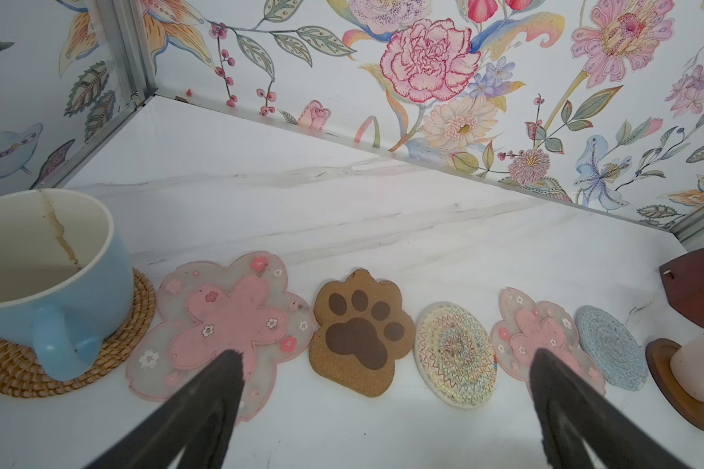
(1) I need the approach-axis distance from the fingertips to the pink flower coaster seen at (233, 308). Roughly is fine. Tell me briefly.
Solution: Close to 163 millimeters.
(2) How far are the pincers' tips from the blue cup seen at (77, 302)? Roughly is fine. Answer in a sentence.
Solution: It's 220 millimeters.
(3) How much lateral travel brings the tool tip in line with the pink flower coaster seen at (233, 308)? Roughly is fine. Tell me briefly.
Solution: Approximately 152 millimeters left.
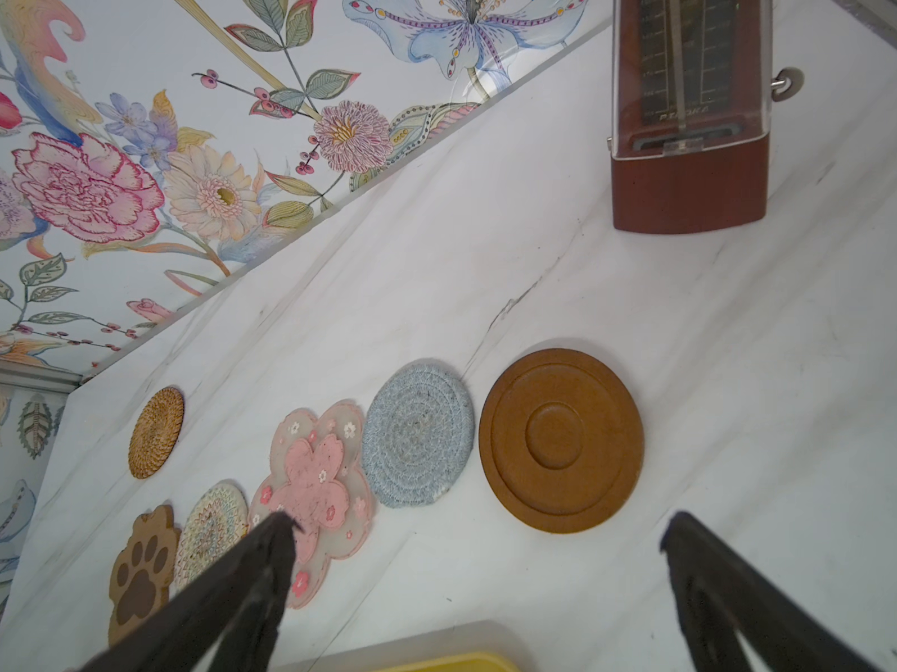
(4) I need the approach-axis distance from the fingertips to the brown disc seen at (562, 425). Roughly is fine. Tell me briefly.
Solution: Close to 131 millimeters.
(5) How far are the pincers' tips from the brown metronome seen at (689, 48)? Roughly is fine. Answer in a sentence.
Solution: It's 217 millimeters.
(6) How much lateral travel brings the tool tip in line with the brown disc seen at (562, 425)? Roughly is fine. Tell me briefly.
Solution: Approximately 61 millimeters right.
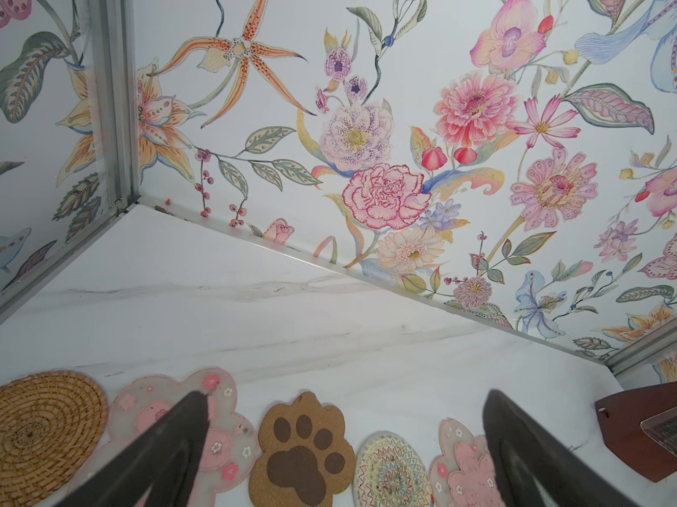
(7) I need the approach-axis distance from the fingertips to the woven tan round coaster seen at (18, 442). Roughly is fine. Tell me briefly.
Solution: Close to 90 millimeters.
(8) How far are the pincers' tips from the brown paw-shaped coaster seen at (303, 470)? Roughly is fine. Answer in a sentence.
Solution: It's 281 millimeters.
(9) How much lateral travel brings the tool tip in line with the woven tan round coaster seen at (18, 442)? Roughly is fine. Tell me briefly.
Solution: Approximately 279 millimeters left.
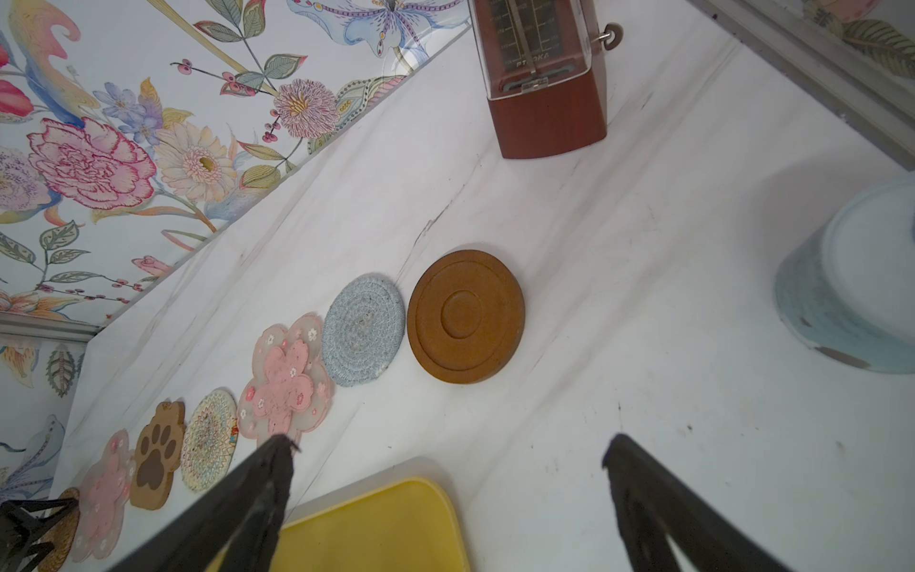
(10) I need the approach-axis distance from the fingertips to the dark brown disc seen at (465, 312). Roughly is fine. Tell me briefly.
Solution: Close to 171 millimeters.
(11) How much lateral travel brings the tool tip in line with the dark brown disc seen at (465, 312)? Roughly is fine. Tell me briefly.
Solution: Approximately 20 millimeters right.
